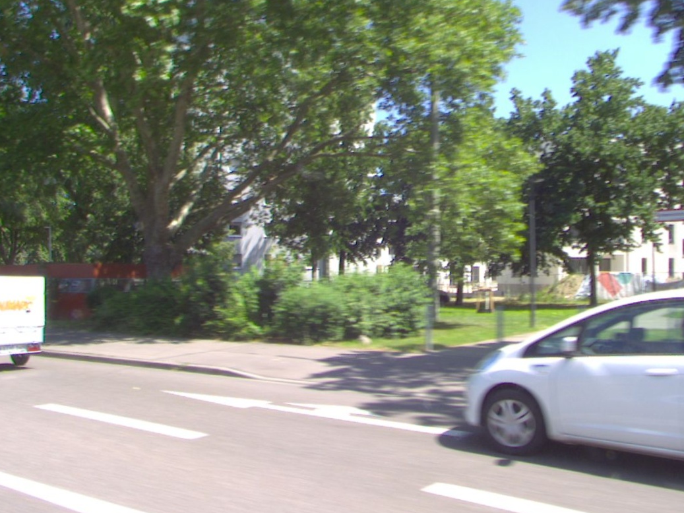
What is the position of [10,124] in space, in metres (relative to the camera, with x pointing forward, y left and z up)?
(20.03, 9.89, 3.79)

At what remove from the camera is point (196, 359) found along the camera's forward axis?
1270cm

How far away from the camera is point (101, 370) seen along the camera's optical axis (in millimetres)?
11823

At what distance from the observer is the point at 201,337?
54.4 feet

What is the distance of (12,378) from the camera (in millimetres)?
10939

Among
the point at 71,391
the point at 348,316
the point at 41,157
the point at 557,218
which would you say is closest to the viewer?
the point at 71,391

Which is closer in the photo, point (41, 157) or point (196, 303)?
point (196, 303)

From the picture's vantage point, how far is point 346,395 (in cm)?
918

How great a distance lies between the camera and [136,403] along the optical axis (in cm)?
851

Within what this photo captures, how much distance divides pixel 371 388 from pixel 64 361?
716cm

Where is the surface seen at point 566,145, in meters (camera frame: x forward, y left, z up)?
(32.51, -11.42, 5.42)

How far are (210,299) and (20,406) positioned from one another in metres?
8.67

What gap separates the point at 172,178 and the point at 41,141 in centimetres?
443

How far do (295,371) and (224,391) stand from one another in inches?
72.4

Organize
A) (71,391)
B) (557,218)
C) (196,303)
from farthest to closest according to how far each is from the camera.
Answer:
1. (557,218)
2. (196,303)
3. (71,391)

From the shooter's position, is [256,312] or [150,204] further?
[150,204]

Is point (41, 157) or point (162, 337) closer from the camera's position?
point (162, 337)

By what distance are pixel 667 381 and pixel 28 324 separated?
10.8m

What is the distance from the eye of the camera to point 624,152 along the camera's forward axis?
31.8 meters

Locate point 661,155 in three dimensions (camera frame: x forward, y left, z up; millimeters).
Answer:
(33338, -16775, 5113)

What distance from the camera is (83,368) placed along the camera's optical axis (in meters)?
12.3

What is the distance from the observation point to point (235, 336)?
623 inches

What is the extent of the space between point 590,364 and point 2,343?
10.2 m
